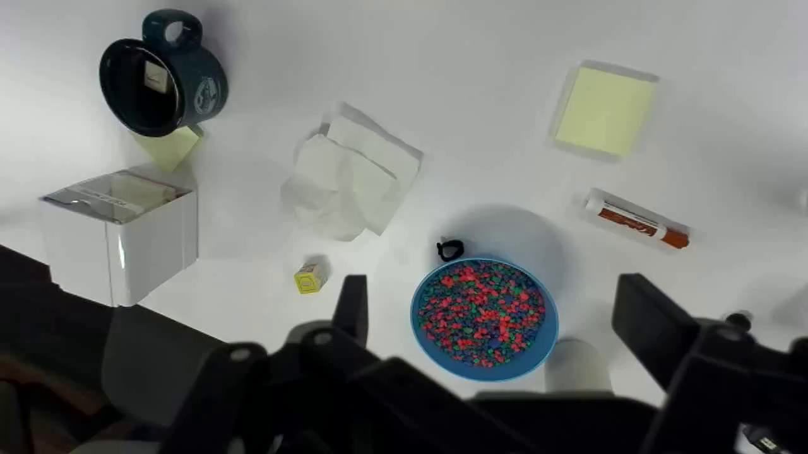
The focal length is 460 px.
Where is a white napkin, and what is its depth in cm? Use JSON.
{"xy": [351, 178], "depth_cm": 59.2}
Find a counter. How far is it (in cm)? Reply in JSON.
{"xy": [466, 75], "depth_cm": 51.2}
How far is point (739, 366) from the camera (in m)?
0.10
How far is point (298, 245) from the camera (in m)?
0.66
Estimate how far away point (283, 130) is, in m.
0.59
